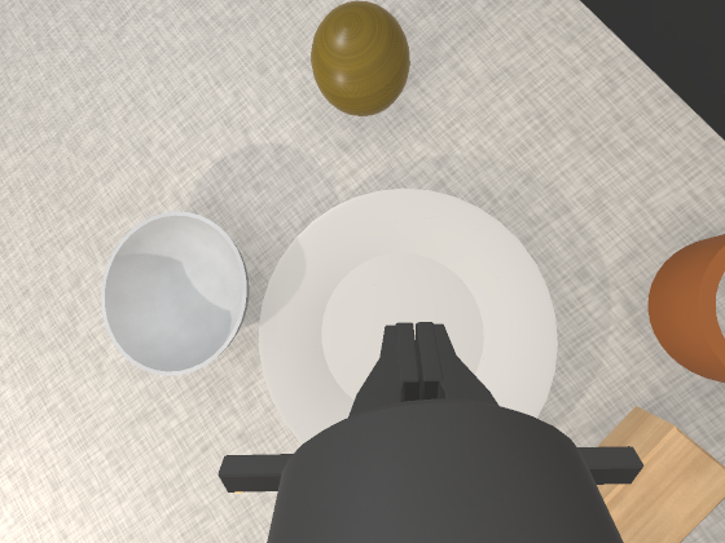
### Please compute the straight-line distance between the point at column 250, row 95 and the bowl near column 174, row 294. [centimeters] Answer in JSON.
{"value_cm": 17.4}

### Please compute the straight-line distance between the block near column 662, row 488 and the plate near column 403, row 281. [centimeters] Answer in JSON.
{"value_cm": 18.4}

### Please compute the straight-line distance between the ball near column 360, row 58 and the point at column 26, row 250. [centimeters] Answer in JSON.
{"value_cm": 34.2}

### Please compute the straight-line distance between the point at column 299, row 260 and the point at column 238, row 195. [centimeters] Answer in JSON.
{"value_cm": 8.2}

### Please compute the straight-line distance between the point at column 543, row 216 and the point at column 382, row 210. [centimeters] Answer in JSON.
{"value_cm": 11.1}

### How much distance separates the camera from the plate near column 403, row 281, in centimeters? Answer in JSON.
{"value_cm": 26.0}

